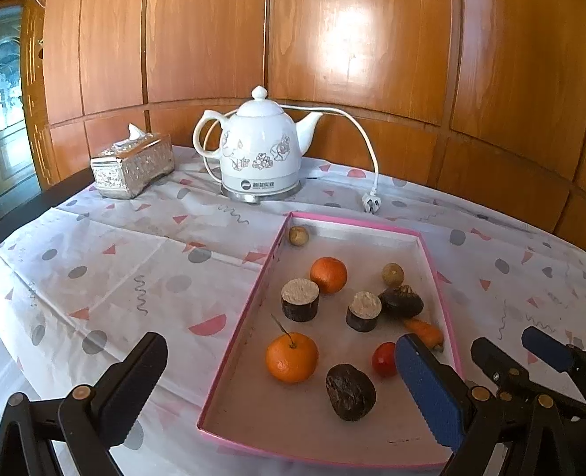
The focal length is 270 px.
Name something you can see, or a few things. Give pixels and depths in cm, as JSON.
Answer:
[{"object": "pink tray", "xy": [238, 345], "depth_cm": 20.7}, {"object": "counter", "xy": [115, 264], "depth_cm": 30.5}]

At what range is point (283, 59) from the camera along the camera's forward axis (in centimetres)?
48.6

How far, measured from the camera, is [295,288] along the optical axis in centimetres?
24.9

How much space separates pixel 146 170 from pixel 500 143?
746mm

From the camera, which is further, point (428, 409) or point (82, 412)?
point (428, 409)

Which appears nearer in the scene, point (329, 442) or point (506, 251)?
point (329, 442)

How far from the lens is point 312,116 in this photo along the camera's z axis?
0.45 metres

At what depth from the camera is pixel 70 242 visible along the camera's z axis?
13.30 inches

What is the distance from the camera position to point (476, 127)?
42.9cm

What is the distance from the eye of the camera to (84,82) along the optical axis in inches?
24.77

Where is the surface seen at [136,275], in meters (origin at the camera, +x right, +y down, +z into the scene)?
(-0.191, 0.044, 0.290)

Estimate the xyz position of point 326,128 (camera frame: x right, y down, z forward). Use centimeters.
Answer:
(7.2, -23.3, 54.1)

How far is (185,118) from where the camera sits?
628mm

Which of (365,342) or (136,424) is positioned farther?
(365,342)

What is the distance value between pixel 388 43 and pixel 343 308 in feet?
1.60

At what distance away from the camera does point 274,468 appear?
0.14 metres

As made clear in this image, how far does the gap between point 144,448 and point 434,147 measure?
0.64 m

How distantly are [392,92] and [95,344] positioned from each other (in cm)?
61.0
